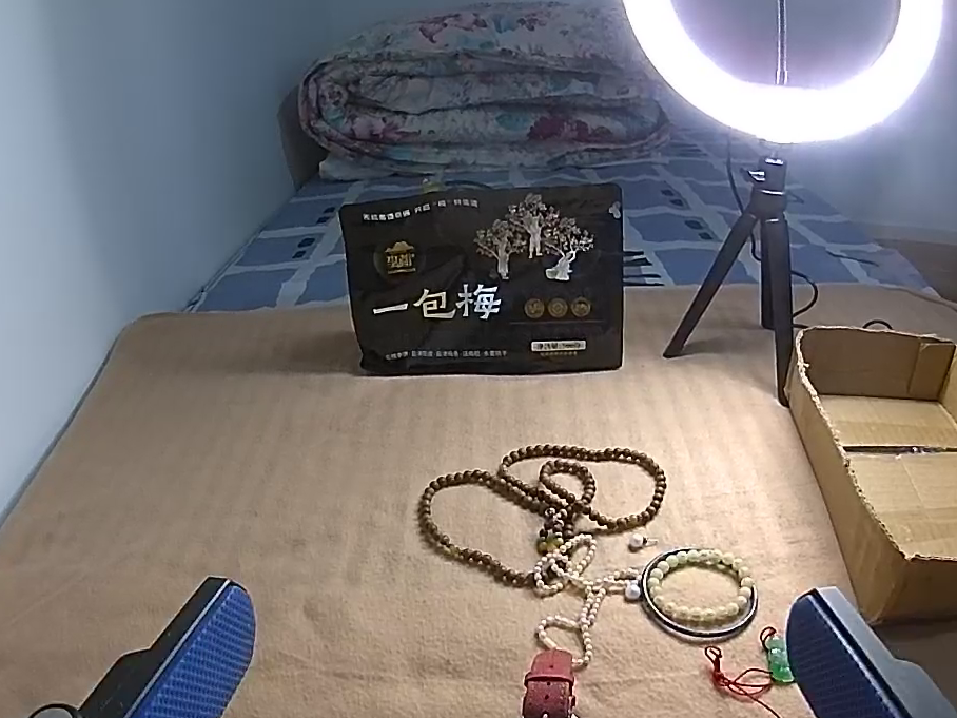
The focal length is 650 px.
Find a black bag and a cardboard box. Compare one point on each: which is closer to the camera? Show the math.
Black bag: at (455, 278), depth ≈ 54.6 cm
Cardboard box: at (953, 506), depth ≈ 39.1 cm
Depths: 39.1 < 54.6
Answer: cardboard box
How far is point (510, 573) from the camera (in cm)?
37.6
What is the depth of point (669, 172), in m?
1.175
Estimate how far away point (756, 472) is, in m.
0.447
